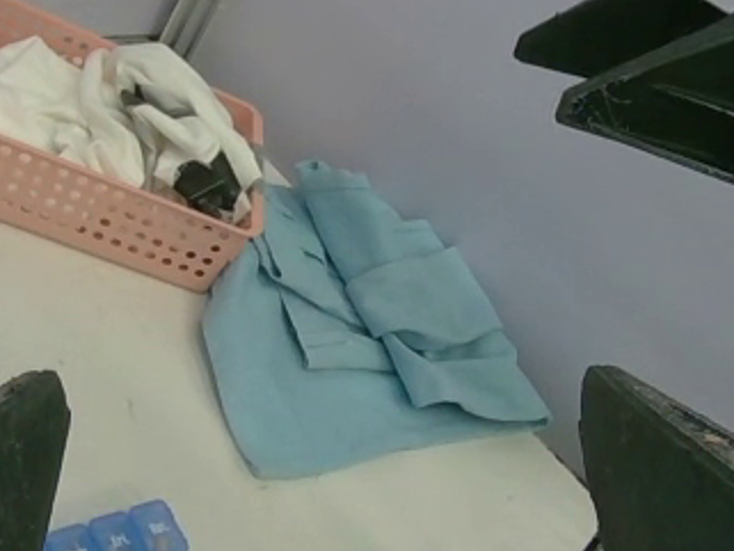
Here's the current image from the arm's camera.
- The point at column 62, row 337 and the point at column 273, row 195: which is further from the camera?
A. the point at column 273, row 195
B. the point at column 62, row 337
- A. the point at column 273, row 195
- Guess how far the point at column 460, row 60 is from the lens.
A. 345 mm
B. 900 mm
C. 557 mm
- B. 900 mm
- Given 500 mm, is the point at column 431, row 275 nearer the camera than that?
A. No
B. Yes
- A. No
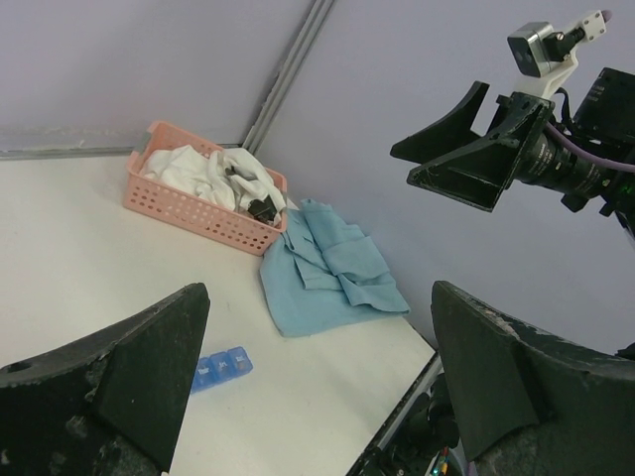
- The point at column 578, row 101 and the point at column 55, row 462: which is further from the camera?
A. the point at column 55, row 462
B. the point at column 578, row 101
- B. the point at column 578, row 101
- Guess how far the point at column 44, row 406 is from the lens.
A. 28 mm
B. 61 mm
- B. 61 mm
- Given 400 mm, is the point at column 57, row 248 nearer the camera than that?
A. No
B. Yes
- A. No
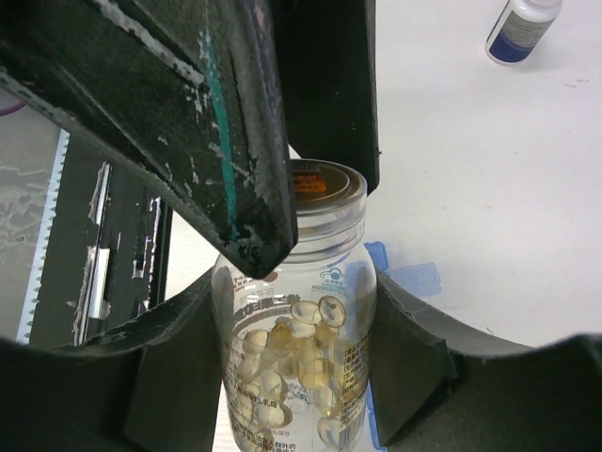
- Guess how far the point at column 157, row 263 is from the lens.
A. 193 mm
B. 366 mm
- B. 366 mm
- Given 200 mm, is the point at column 39, row 275 nearer the camera than that?
A. Yes
B. No
- B. No
